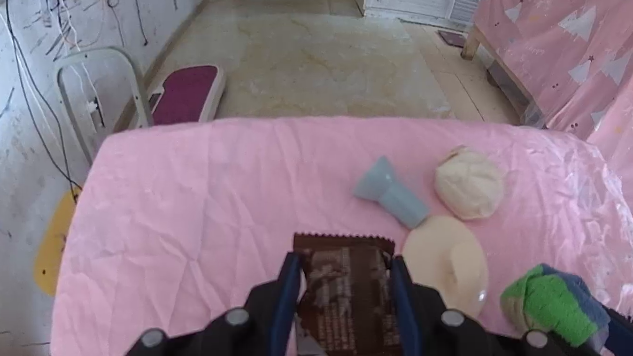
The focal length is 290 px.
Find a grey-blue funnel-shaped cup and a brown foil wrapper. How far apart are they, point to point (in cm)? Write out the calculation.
Grey-blue funnel-shaped cup: at (389, 192), depth ≈ 18.2 cm
Brown foil wrapper: at (347, 302), depth ≈ 10.3 cm
Offset across the image ≈ 5.0 cm
Depth offset = 18.2 − 10.3 = 7.9 cm
Total distance = √(offset across the image² + depth offset²) = √(5.0² + 7.9²) = 9.3 cm
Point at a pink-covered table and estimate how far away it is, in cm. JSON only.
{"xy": [176, 218], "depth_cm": 17.2}
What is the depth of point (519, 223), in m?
0.197
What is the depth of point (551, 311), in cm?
9.3
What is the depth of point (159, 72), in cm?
144.7
